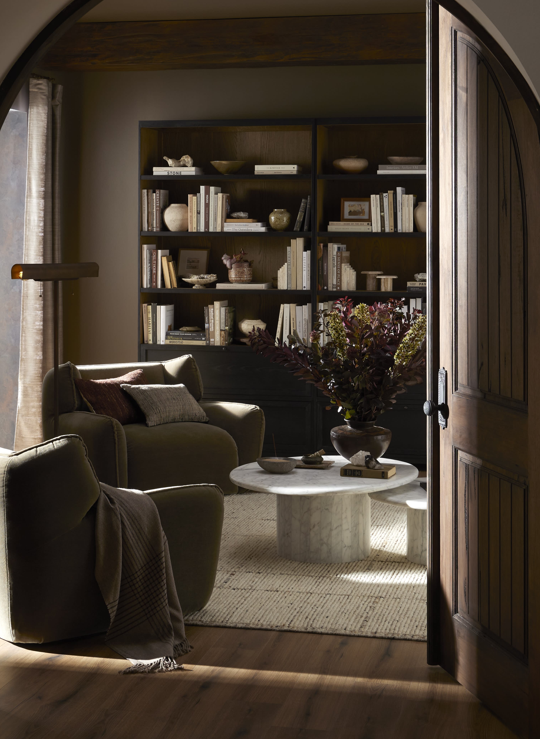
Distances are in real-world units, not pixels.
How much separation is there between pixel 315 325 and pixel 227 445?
0.88 meters

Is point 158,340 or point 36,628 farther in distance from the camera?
point 158,340

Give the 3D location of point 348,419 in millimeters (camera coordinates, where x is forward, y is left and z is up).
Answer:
(3935, -379, -242)

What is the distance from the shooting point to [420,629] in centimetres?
307

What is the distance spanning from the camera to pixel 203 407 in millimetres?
5074

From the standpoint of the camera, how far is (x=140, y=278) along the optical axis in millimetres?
6032

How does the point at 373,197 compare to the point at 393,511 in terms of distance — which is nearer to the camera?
the point at 393,511

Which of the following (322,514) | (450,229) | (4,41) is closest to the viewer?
(4,41)

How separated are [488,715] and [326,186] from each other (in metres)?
4.40

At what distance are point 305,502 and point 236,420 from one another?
4.47ft

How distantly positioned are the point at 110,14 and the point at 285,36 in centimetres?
122

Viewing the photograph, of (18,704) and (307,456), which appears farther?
(307,456)

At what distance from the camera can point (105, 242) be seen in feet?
21.0

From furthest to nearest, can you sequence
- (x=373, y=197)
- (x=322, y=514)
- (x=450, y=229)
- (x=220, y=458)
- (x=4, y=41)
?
(x=373, y=197) > (x=220, y=458) > (x=322, y=514) > (x=450, y=229) > (x=4, y=41)

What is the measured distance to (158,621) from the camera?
2873mm

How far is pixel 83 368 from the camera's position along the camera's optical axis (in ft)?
16.5

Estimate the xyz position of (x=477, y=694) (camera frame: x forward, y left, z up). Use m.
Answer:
(2.52, -0.65, -1.01)

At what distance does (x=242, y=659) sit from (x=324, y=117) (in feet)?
13.9

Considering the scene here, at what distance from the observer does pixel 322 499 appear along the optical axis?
3.70 metres

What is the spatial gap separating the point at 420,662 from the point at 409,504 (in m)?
0.88

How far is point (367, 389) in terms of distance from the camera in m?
3.82

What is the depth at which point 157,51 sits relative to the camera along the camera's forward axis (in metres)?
5.69

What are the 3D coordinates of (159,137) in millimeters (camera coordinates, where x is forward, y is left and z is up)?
(6275, 853, 1798)
